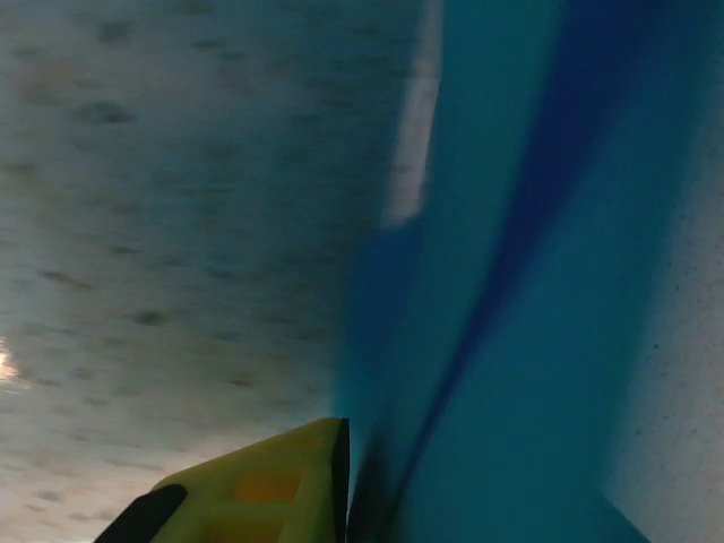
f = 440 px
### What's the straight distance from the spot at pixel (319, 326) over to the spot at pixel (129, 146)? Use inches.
approx. 2.1 in

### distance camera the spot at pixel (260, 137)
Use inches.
approx. 3.2 in

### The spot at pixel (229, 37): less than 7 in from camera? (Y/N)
Y

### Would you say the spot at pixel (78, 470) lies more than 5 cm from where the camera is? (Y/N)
Y

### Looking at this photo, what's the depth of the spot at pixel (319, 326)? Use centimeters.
approx. 10.2 cm

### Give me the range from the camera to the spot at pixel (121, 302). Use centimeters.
approx. 8.1 cm

